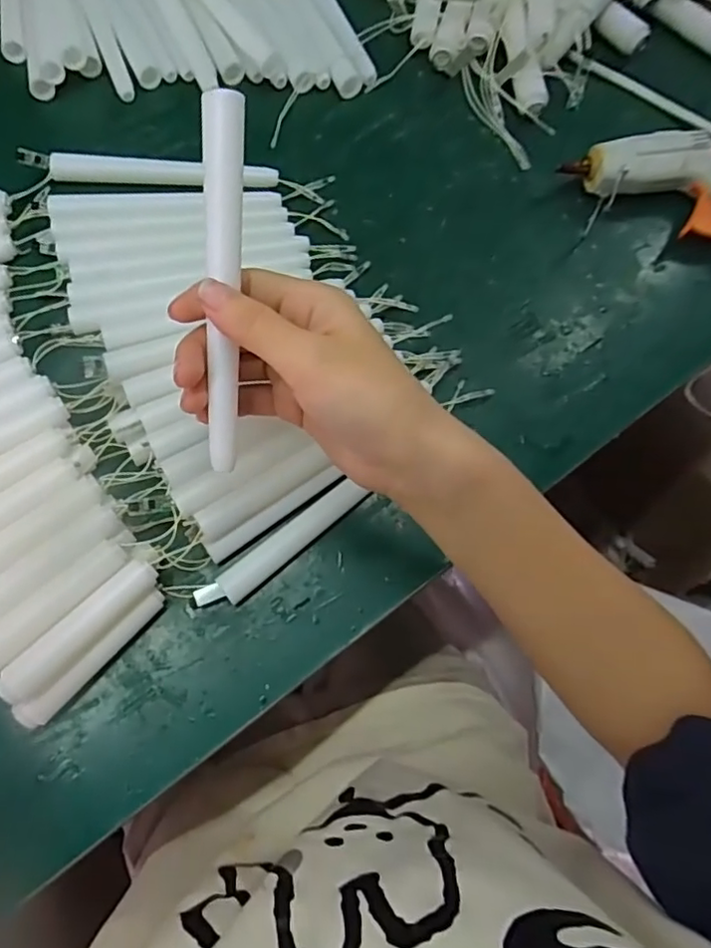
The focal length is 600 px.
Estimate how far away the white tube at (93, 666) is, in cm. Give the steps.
Endpoints: (17, 722), (163, 602)
Actual span ~ 9.5 cm
Span in pixels = sqrt((163 - 17)**2 + (722 - 602)**2) = 189 px
Depth = focal length * actual span / span in pixels = 600 * 9.5 / 189 = 30.2 cm
